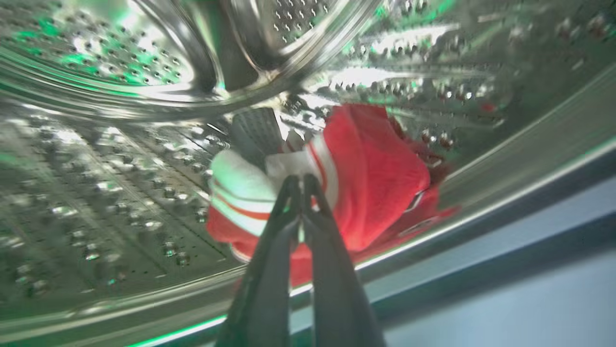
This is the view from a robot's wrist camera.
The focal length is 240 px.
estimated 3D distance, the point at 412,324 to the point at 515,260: 6.3 cm
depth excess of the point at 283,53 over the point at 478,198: 22.1 cm
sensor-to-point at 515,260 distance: 11.4 cm
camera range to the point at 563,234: 10.4 cm
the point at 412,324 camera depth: 12.7 cm
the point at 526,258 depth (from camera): 11.1 cm
